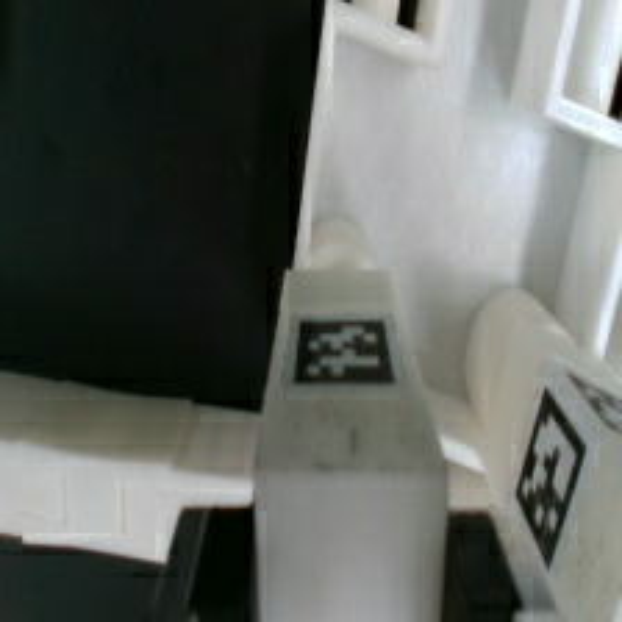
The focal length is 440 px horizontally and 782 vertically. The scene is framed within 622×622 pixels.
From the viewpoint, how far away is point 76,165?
0.161 m

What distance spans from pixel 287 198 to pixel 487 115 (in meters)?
0.074

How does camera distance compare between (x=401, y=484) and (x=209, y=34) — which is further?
(x=209, y=34)

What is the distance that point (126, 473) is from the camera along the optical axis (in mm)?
147

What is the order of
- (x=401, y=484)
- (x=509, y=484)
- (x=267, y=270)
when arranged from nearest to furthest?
(x=401, y=484)
(x=509, y=484)
(x=267, y=270)

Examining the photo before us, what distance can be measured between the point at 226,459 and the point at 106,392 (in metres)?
0.055

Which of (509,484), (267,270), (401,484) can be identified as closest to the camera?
(401,484)

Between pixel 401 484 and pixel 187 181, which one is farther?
pixel 187 181

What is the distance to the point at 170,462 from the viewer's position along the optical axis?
15.1cm

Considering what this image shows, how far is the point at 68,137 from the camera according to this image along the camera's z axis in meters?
0.159

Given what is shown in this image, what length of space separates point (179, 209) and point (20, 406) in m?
0.069

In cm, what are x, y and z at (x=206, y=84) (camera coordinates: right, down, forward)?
(-3.9, -4.4, 15.6)

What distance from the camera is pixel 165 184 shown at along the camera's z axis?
16.2 centimetres

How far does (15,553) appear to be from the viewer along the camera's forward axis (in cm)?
18.6

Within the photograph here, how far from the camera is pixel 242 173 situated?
0.162 metres

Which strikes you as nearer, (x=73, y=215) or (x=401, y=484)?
(x=401, y=484)

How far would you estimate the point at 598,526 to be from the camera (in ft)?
0.344

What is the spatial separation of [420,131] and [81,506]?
138mm

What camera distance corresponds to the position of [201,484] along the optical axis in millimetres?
149

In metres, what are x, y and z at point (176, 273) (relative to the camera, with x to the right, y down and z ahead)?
(-0.053, -0.007, 0.167)

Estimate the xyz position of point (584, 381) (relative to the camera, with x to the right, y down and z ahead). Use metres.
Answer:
(0.074, 0.012, 0.121)

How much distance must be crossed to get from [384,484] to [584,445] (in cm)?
7.3
